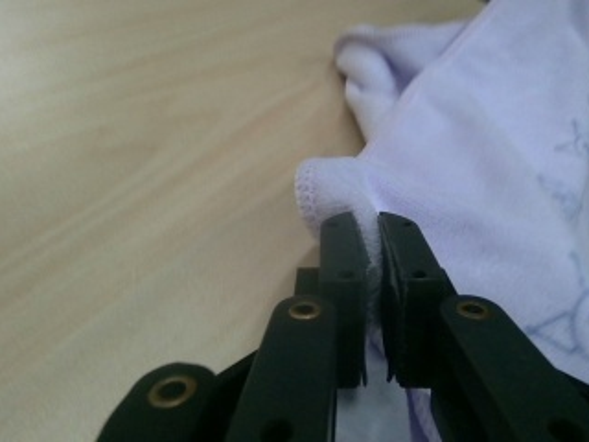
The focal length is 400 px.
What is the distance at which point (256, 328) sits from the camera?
152mm

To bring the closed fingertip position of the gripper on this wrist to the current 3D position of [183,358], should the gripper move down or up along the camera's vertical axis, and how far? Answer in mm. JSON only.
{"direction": "down", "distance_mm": 39}

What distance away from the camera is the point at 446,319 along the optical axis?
0.065 metres

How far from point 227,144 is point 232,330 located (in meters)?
0.096

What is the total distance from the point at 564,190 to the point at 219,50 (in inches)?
7.97

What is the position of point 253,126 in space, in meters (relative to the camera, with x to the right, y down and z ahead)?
(-0.021, -0.050, 0.215)

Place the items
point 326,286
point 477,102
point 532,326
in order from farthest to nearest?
1. point 477,102
2. point 532,326
3. point 326,286

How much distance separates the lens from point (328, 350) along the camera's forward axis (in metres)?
0.060

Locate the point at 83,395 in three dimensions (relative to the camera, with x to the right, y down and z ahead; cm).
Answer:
(-6.4, 5.3, 12.7)

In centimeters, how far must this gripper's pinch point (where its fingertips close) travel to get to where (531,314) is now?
6.2

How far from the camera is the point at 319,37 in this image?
28.7 centimetres

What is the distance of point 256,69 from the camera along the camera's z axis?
0.805 ft

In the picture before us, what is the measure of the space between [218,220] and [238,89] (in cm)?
9.2

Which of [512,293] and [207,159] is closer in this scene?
[512,293]

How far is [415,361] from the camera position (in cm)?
7.7

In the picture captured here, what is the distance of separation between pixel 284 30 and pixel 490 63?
0.149 m

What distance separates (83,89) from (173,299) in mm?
119

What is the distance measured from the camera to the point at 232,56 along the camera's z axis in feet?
0.809

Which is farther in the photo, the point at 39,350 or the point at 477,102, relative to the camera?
the point at 477,102

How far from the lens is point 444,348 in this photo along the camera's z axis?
65 millimetres

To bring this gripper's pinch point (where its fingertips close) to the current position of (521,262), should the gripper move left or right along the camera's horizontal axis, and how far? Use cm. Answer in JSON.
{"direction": "right", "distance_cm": 5.9}

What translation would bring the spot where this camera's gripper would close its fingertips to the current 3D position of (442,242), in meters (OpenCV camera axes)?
(0.032, 0.000, 0.022)

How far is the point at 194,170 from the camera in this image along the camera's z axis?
18.8 centimetres

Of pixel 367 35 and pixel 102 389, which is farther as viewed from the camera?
pixel 367 35

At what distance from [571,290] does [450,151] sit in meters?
0.069

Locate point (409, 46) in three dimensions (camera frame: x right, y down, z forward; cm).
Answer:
(6.5, -9.8, 22.0)

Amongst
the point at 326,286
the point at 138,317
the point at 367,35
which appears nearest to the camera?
the point at 326,286
